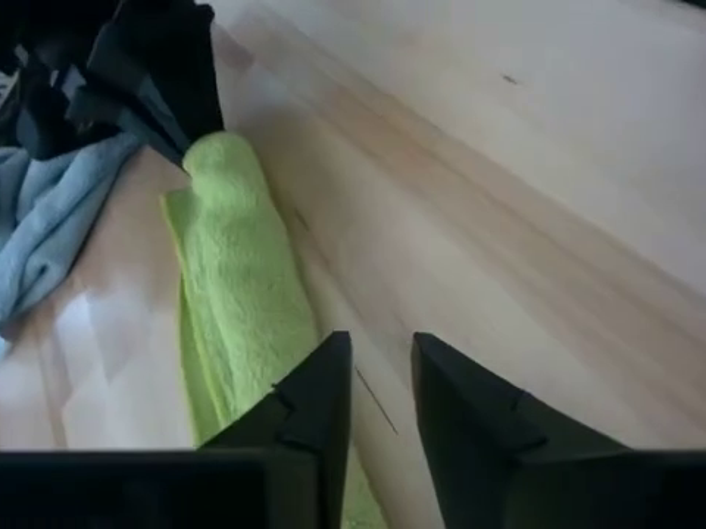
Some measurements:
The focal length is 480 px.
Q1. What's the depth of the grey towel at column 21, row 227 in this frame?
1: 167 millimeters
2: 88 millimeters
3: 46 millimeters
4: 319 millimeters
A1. 4

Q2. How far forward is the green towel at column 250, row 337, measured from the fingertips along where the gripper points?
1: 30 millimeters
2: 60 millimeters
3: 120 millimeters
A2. 2

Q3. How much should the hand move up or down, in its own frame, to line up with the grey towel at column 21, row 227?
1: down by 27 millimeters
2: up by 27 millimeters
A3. 1

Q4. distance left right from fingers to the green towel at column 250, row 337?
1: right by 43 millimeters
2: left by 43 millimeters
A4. 2

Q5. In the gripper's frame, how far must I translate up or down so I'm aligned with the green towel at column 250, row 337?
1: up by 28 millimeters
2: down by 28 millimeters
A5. 2

